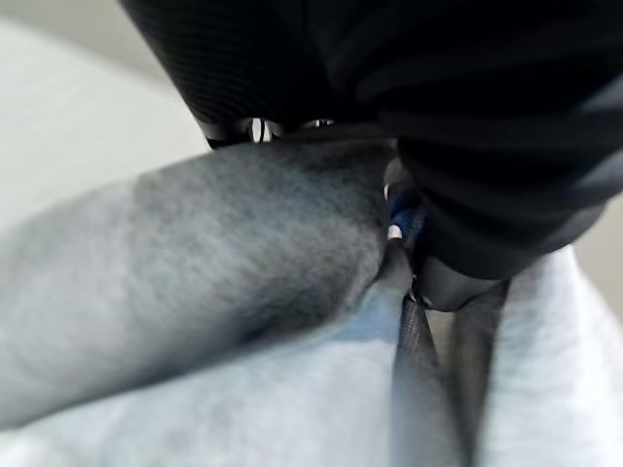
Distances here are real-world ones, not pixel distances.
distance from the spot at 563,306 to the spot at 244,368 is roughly four inches
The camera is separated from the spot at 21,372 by four inches.
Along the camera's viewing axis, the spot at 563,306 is four inches out.
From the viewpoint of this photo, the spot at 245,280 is four inches away.
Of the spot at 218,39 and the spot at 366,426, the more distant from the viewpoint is the spot at 366,426.
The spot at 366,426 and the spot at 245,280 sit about two inches from each other.
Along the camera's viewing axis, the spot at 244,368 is four inches out.
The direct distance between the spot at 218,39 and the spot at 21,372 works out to four inches.
